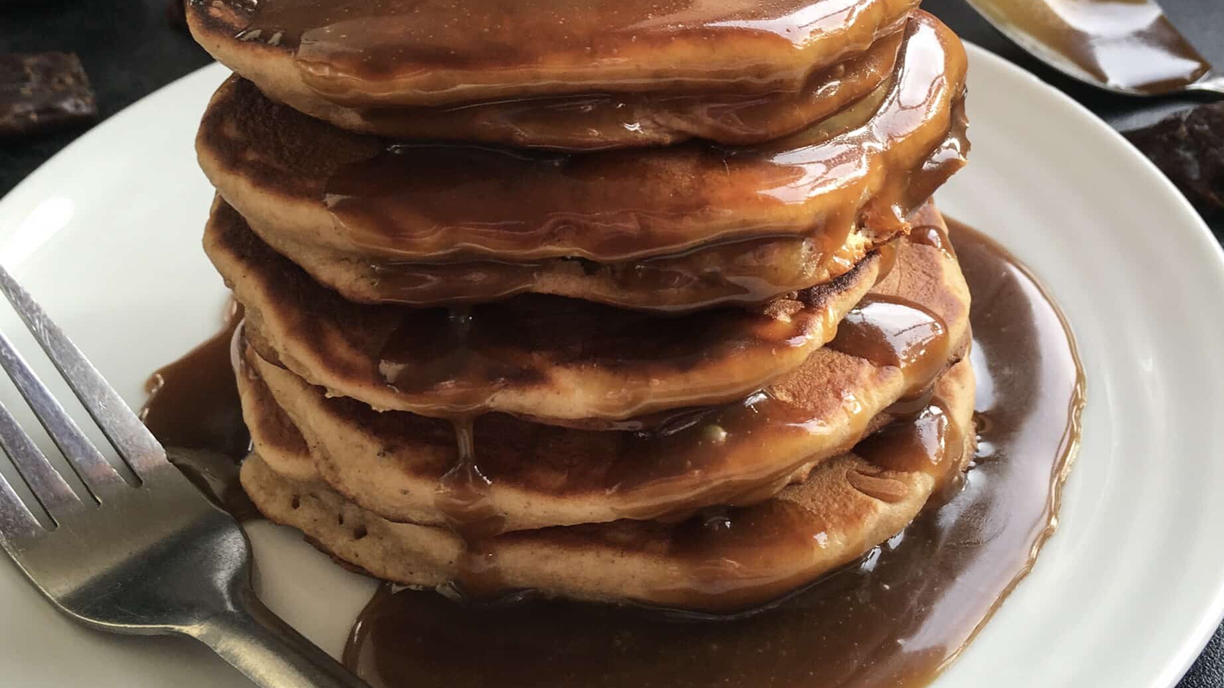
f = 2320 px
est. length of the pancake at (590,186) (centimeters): 10
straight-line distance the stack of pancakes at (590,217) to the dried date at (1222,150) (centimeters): 16
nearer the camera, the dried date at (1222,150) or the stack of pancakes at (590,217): stack of pancakes
